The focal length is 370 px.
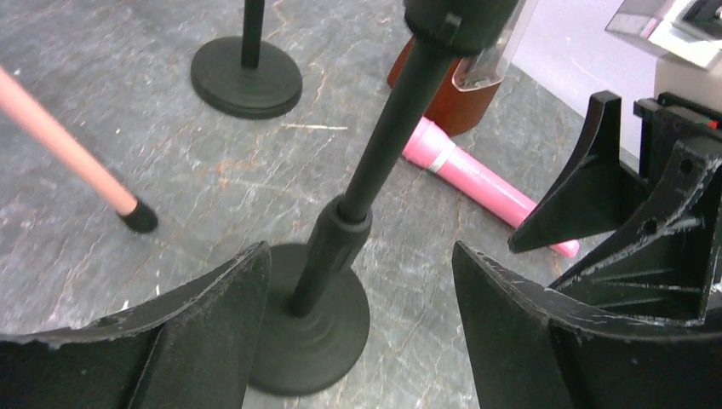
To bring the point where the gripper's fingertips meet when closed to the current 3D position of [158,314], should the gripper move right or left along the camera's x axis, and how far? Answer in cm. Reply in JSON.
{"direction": "left", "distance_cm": 4.3}

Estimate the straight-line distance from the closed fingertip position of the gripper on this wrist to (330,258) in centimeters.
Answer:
2.3

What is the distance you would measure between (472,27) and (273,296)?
0.729 ft

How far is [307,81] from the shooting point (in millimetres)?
410

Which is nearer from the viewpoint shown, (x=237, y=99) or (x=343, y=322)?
(x=343, y=322)

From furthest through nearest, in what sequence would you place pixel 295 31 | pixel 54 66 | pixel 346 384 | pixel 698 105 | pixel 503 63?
pixel 295 31 → pixel 503 63 → pixel 54 66 → pixel 346 384 → pixel 698 105

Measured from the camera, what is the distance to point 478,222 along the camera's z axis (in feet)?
1.235

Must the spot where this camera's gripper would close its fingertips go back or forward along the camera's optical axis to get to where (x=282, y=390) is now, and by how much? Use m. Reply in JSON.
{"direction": "forward", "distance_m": 0.083}

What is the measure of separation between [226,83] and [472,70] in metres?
0.246

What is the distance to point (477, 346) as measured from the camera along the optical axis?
117 millimetres

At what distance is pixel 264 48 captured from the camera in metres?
0.390

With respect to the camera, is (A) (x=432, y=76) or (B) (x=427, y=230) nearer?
(A) (x=432, y=76)

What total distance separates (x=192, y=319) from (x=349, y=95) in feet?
1.213

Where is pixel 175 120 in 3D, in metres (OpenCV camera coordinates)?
(-0.171, -0.076, 0.328)

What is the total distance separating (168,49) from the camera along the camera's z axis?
369 mm

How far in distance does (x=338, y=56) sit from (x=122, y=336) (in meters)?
0.441

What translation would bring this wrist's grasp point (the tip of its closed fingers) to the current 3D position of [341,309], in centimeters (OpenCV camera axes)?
(-1.6, 5.7, 11.8)

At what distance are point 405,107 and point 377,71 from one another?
0.384 m

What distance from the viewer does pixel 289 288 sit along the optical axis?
10.41 inches

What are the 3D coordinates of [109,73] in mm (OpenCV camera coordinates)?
(-234, -120, 331)

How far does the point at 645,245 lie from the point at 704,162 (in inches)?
1.95

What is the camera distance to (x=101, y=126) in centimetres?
30.2

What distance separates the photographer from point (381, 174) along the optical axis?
0.126 meters

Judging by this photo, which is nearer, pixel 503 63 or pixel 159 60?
pixel 159 60

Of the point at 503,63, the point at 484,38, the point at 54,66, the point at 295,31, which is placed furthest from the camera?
the point at 295,31

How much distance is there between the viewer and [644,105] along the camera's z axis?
0.211 m

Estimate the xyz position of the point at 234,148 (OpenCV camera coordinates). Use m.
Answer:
(-0.120, -0.051, 0.332)
